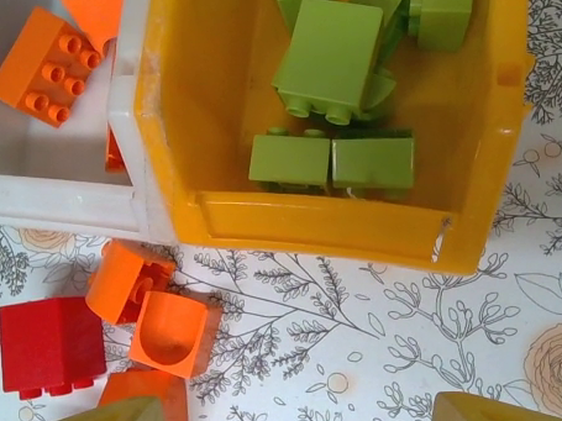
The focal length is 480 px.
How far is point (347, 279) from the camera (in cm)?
21.7
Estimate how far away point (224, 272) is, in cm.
23.0
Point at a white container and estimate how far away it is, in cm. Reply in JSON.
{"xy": [5, 190], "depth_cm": 21.0}
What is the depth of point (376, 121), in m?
0.217
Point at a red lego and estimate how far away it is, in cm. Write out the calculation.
Pixel: (51, 345)
Opposite edges: (48, 299), (56, 395)
Size in the image = √((56 − 48)² + (395 − 299)²) = 96 px
Real size ≈ 4.2 cm
Depth = focal length × real size ÷ size in the image = 480 × 4.2 ÷ 96 = 21.0 cm
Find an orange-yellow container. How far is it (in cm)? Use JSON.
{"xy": [190, 85], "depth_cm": 17.8}
